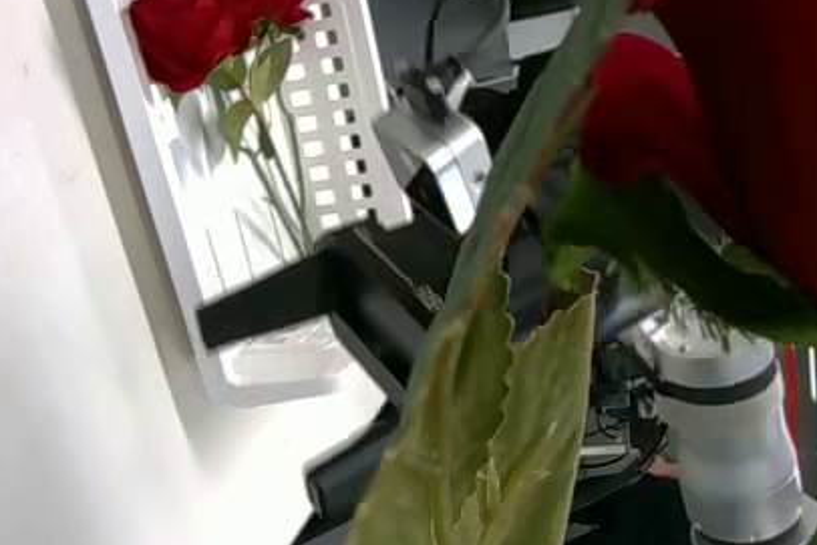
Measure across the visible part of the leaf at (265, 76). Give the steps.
True size ≈ 4.8 cm
Edges: (249, 93), (291, 51)
Size in pixels = √((291 - 249)² + (93 - 51)²) = 59 px
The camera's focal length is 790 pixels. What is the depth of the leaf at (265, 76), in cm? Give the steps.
Depth = focal length · true size / size in pixels = 790 · 4.8 / 59 = 64.3 cm
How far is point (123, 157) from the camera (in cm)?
55.8
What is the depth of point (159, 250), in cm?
58.7
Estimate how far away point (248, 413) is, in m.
0.68
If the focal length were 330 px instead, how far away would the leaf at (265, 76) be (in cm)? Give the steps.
Depth = focal length · true size / size in pixels = 330 · 4.8 / 59 = 26.8 cm
